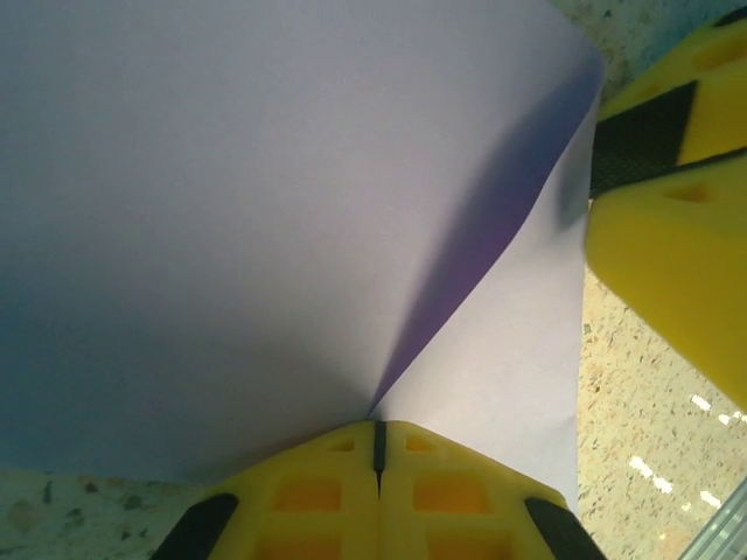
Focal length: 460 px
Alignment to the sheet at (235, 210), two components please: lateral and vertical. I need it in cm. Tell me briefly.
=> Just 2.1 cm left and 5.2 cm up.
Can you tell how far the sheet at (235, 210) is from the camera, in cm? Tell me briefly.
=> Close to 6.5 cm.
